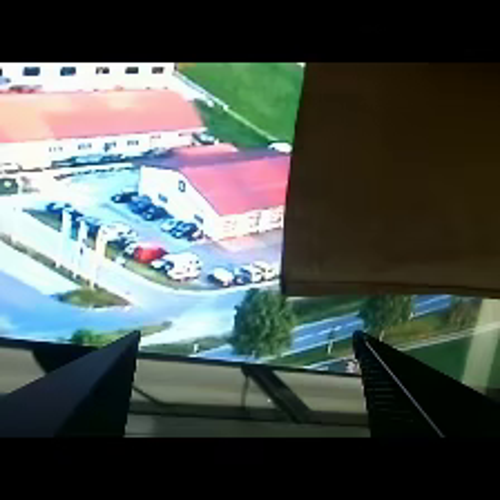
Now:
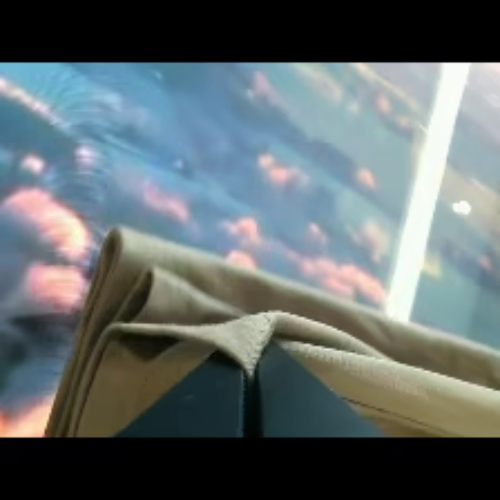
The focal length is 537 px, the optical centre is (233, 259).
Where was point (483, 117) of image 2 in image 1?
out of view
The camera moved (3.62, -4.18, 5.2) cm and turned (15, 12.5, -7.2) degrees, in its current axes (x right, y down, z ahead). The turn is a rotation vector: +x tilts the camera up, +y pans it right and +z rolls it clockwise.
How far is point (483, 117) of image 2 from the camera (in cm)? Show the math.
Match in image 1: out of view, so can't triangulate
Estimated depth ≈ 39.0 cm
